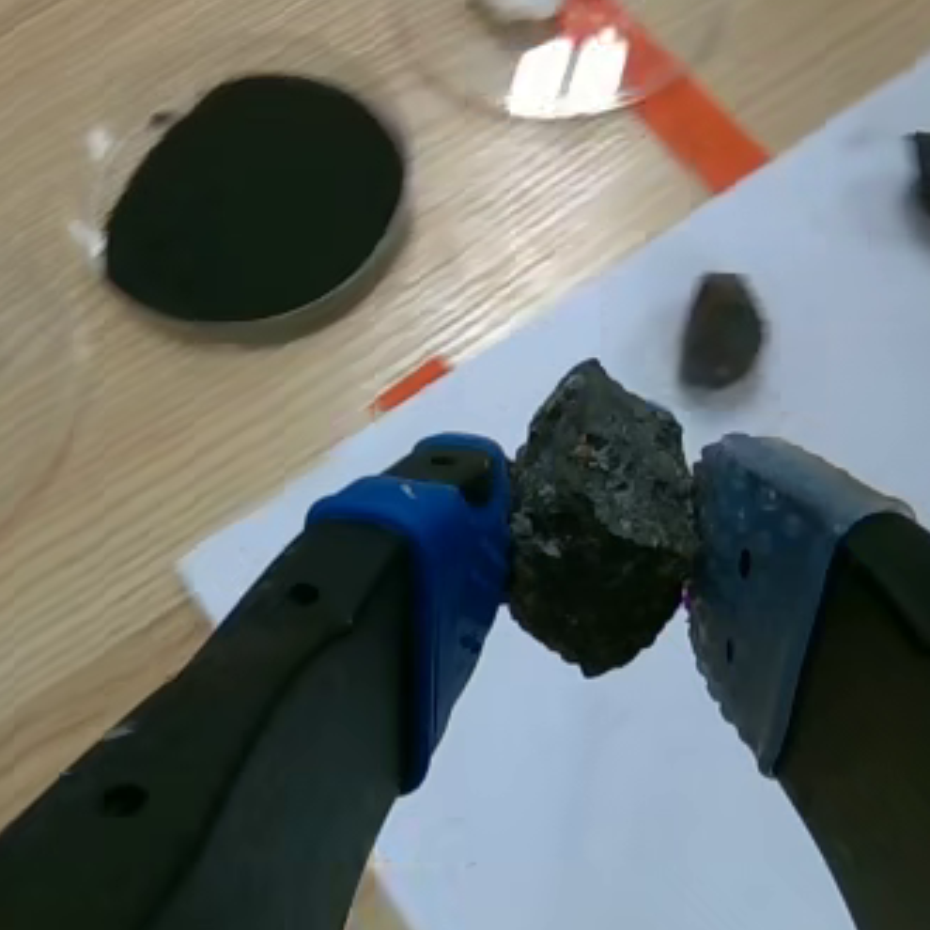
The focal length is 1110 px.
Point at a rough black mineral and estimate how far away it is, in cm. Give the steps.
Location: (607, 528)
Edges: (513, 516), (690, 520)
Span in pixels = √((690 - 513)² + (520 - 516)²) = 177 px
Physical span ≈ 2.1 cm
Distance from the camera = focal length · physical span / span in pixels = 1110 · 2.1 / 177 = 13.2 cm
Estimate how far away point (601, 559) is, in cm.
13.2
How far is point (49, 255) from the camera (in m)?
0.28
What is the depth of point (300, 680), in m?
0.09
